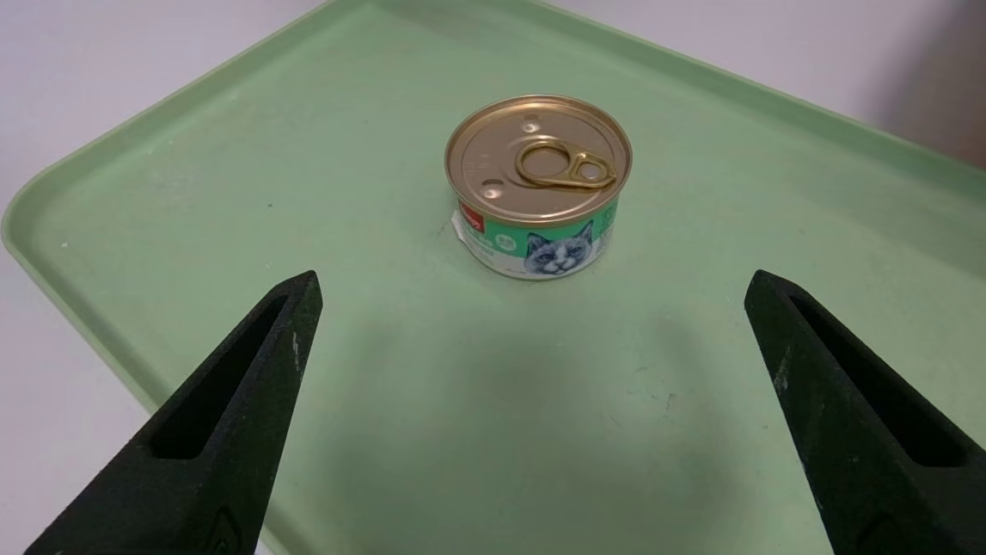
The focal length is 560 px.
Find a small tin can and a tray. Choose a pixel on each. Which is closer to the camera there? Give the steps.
Small tin can: pixel (537, 153), depth ≈ 20.0 cm
Tray: pixel (541, 461), depth ≈ 17.4 cm
Compare the depths: 17.4 < 20.0
Closer: tray
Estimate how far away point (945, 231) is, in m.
0.21
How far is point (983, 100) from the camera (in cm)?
25.7
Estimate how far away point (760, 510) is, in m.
0.16
